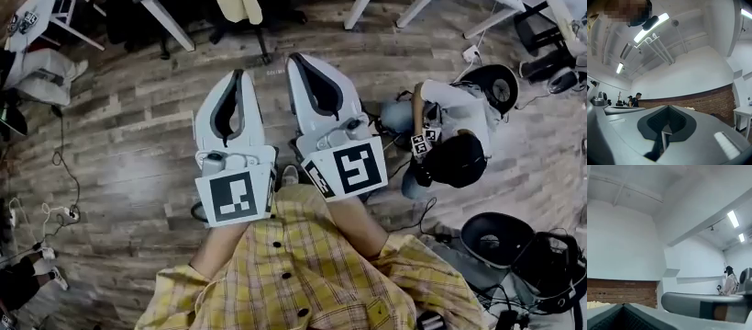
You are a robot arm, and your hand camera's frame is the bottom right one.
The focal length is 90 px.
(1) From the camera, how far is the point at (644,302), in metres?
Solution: approx. 1.570 metres
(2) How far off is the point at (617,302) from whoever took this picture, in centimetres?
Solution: approx. 121.1 centimetres
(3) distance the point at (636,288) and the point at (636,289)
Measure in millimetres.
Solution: approx. 19 millimetres
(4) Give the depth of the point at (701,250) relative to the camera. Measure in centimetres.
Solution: approx. 395.1 centimetres
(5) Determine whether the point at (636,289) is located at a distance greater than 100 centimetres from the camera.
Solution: yes
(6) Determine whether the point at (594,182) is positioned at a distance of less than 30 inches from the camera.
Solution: no
